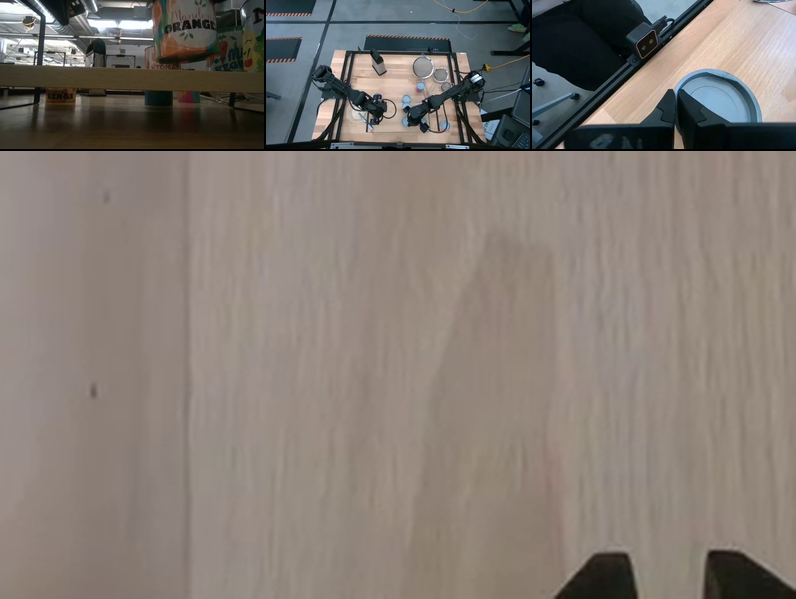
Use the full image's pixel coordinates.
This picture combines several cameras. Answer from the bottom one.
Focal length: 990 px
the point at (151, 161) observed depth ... 25.4 centimeters
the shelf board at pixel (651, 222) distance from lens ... 19.4 centimeters
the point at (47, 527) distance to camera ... 24.5 centimeters
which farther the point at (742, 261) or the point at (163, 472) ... the point at (163, 472)
